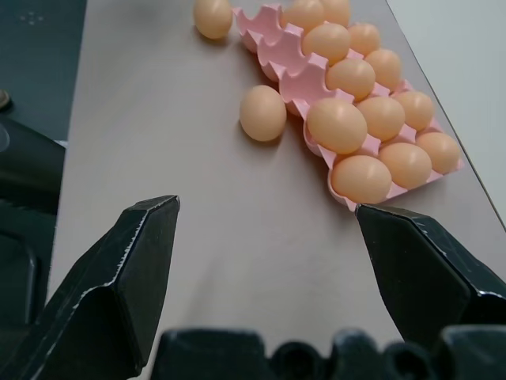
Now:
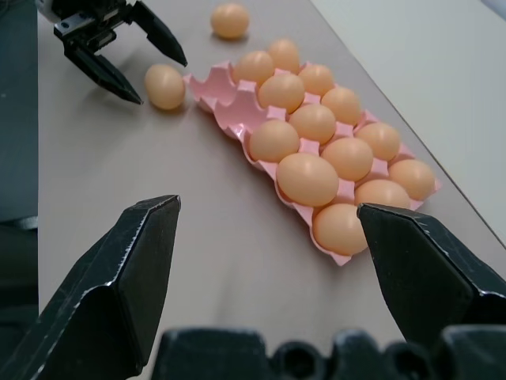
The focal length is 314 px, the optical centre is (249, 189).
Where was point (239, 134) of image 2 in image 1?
[278, 72]
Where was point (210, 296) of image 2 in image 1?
[222, 214]
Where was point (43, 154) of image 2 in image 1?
[85, 53]
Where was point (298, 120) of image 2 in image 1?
[338, 71]
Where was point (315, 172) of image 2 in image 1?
[346, 119]
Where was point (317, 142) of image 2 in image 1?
[352, 96]
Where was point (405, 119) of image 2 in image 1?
[441, 100]
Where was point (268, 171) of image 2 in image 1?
[300, 110]
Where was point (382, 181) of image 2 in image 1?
[408, 145]
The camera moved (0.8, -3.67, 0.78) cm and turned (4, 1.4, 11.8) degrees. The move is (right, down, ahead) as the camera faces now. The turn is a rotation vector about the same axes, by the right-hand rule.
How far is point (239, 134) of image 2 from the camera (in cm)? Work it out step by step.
In image 1: (278, 72)
Lens distortion: small
Without the rotation = (278, 72) rotated by (-4, -1.4, -11.8) degrees = (248, 94)
Shift in y = 94 - 134 = -40 px
Pixels from centre = 94 - 189 = -95 px
Depth = (focal length * move down - pixels from centre * move ahead) / shift = (314 * (-3.67) - (-95) * 0.78) / (-40) = (-1152.38 - (-74.1)) / (-40) = -1078.28 / (-40) = 27.0 cm
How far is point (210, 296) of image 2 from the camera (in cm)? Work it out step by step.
In image 1: (222, 214)
Lens distortion: small
Without the rotation = (222, 214) rotated by (-4, -1.4, -11.8) degrees = (222, 242)
Shift in y = 242 - 296 = -54 px
Pixels from centre = 242 - 189 = 53 px
Depth = (focal length * move down - pixels from centre * move ahead) / shift = (314 * (-3.67) - 53 * 0.78) / (-54) = (-1152.38 - 41.34) / (-54) = -1193.72 / (-54) = 22.1 cm
